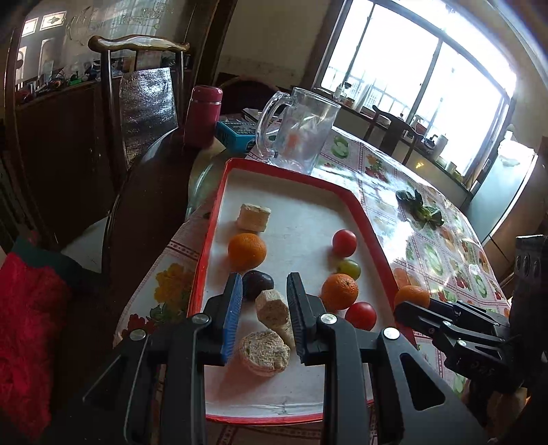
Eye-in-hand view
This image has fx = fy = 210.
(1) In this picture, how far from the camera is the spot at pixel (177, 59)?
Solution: It's about 22 inches away.
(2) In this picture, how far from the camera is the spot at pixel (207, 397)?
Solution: It's about 4 inches away.
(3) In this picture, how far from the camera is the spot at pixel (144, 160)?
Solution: It's about 13 inches away.
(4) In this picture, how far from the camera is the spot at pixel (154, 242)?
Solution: It's about 9 inches away.
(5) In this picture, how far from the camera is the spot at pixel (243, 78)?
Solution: It's about 58 inches away.
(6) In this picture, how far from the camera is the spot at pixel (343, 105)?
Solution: It's about 54 inches away.
